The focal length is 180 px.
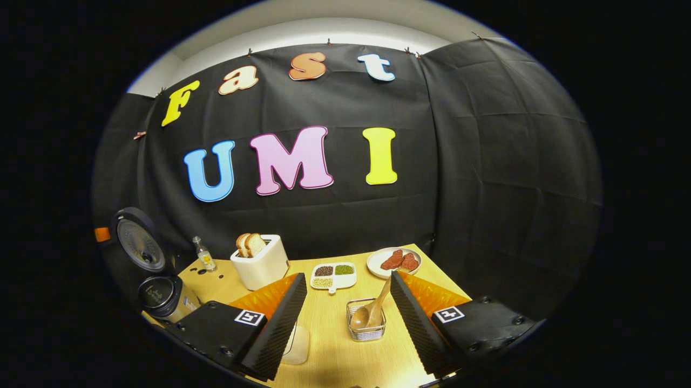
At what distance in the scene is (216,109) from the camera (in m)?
0.566

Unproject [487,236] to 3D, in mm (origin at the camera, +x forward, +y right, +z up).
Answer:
(649, 728, -226)

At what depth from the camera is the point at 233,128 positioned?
0.620 m

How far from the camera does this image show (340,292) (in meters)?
0.471

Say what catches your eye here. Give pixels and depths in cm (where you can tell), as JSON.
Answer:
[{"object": "wire chopstick holder", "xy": [367, 323]}, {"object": "wooden table", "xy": [334, 350]}, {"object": "lid", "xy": [139, 245]}, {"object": "white toaster", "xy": [261, 262], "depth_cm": 45.9}, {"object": "small bottle", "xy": [204, 255]}]

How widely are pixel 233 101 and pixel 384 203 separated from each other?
99.3 centimetres

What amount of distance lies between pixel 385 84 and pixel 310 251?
3.746 ft

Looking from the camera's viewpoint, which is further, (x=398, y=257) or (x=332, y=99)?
(x=332, y=99)

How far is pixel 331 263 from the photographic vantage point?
641mm

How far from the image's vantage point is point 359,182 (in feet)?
2.696

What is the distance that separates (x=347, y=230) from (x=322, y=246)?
0.504ft

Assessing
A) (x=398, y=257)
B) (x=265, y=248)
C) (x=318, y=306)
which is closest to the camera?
(x=318, y=306)

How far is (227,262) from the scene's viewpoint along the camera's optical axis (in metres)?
0.663

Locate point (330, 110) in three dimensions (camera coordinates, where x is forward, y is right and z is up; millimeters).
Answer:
(728, -76, 475)

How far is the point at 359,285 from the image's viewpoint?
0.502m

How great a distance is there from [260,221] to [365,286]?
55.7cm

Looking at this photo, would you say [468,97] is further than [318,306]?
Yes

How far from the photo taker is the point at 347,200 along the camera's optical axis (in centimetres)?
81.8
